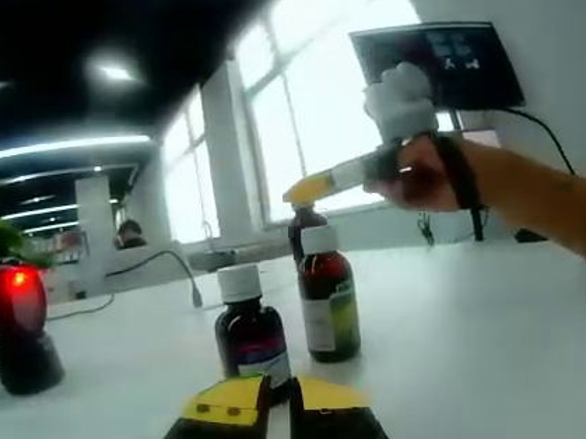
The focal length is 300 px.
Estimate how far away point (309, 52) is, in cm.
162.0
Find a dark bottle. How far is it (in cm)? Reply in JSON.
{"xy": [323, 273], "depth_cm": 22.9}
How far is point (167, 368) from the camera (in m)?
0.263
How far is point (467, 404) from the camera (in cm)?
12.7
